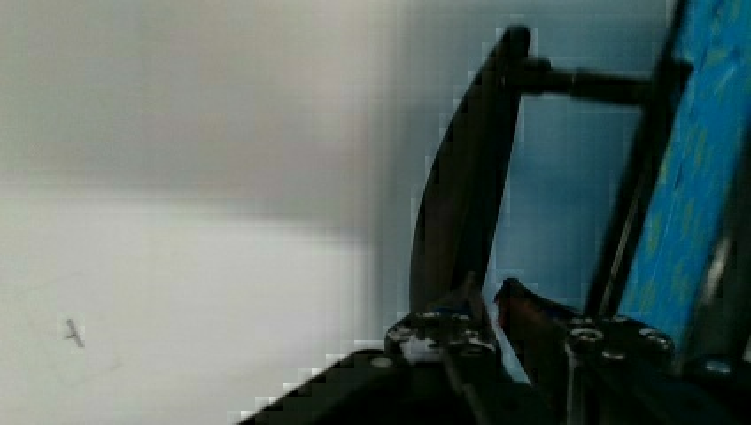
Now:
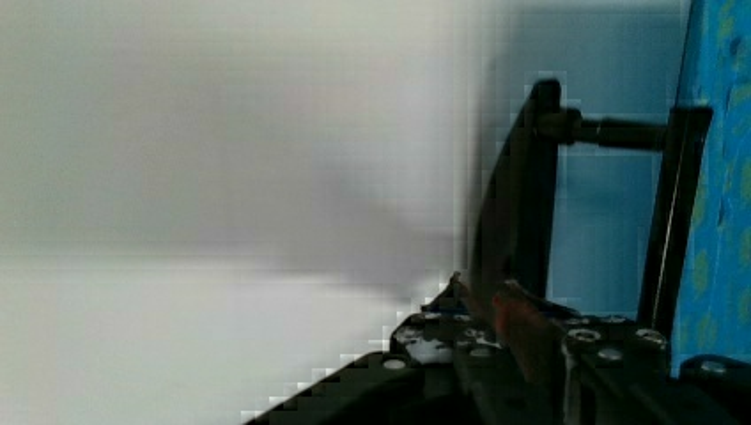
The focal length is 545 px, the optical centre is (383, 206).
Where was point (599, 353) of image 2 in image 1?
on the gripper
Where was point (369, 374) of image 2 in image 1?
on the gripper
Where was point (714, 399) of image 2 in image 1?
on the gripper
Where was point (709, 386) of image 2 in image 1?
on the gripper
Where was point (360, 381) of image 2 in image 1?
on the gripper
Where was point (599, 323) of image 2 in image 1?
on the gripper
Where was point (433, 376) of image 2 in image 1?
on the gripper
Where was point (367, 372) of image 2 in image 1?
on the gripper
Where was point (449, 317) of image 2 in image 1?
on the gripper
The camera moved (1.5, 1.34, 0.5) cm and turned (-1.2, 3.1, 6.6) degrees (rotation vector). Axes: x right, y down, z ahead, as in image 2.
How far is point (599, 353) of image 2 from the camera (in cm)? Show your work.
In image 1: it moves with the camera, so can't triangulate
Depth by eye ≈ 12.0 cm
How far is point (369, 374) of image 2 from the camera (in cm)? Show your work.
In image 1: it moves with the camera, so can't triangulate
Depth by eye ≈ 10.2 cm
